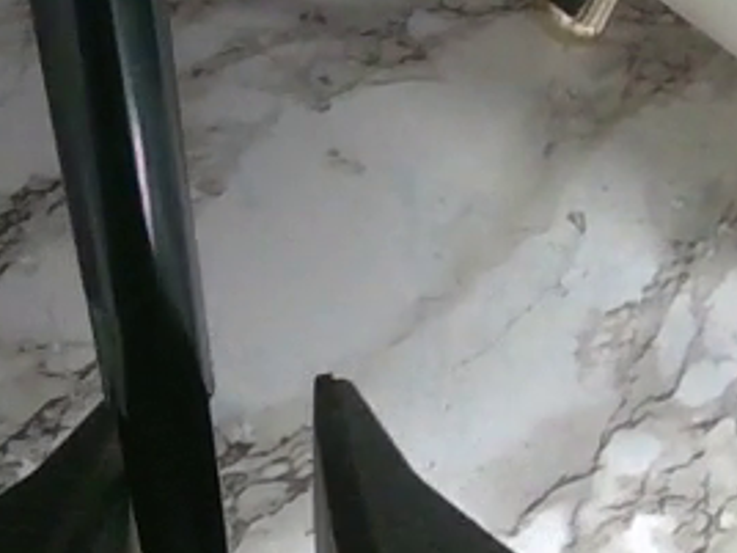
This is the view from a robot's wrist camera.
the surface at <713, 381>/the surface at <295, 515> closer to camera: the surface at <295, 515>
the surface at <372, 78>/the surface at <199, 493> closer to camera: the surface at <199, 493>
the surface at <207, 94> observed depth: 34.3 cm
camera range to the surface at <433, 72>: 37.7 cm
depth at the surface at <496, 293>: 35.9 cm
